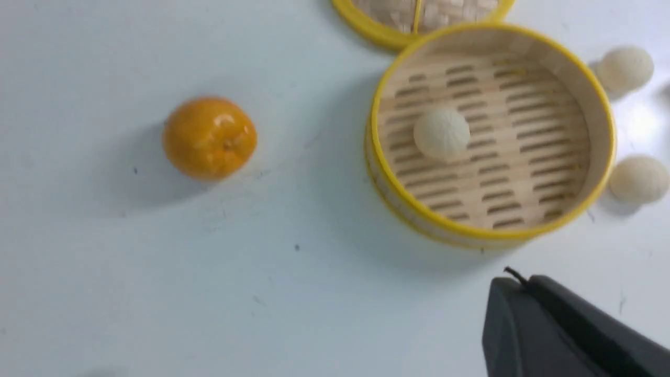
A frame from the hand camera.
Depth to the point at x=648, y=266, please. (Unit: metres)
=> 0.457m
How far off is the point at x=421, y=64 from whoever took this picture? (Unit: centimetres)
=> 45.9cm
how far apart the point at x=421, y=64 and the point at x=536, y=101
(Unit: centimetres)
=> 11.5cm
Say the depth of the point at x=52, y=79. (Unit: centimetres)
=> 48.9cm
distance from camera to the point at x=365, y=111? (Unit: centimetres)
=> 49.2cm
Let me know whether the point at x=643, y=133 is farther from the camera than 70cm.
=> No
